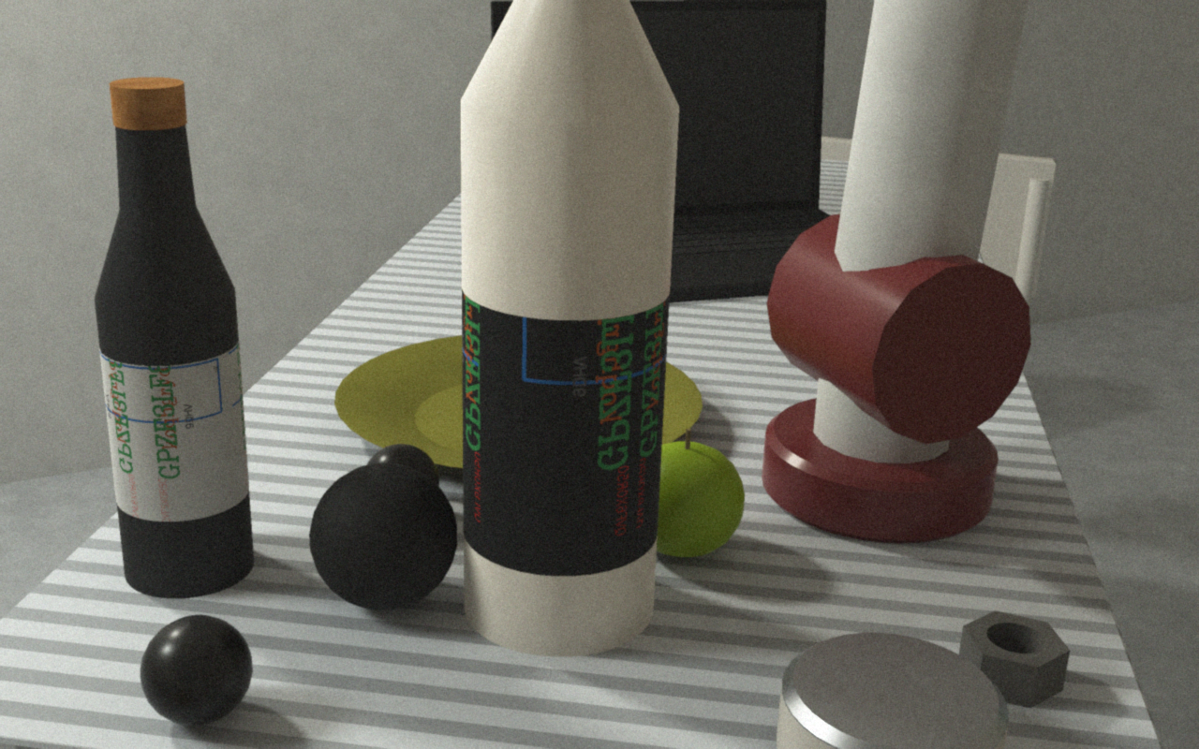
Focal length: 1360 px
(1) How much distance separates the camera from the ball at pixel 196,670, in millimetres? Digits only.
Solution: 519
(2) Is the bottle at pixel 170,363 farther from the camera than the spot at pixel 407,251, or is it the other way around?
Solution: spot at pixel 407,251
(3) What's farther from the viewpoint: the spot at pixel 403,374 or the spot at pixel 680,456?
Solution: spot at pixel 403,374
